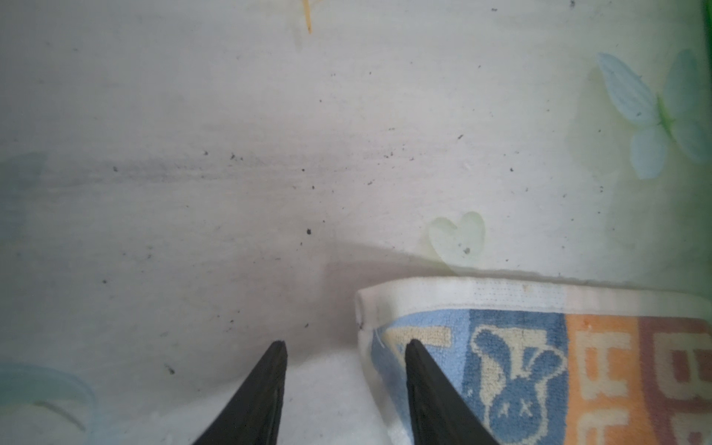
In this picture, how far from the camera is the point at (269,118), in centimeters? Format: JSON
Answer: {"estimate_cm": 11.1}
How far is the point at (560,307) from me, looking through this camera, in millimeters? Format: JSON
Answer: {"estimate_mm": 141}
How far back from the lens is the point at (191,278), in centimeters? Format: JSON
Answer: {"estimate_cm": 9.9}
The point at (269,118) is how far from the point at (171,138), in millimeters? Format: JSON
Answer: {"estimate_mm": 39}
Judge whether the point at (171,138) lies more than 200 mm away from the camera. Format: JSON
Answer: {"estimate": false}
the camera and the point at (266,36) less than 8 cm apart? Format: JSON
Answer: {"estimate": false}
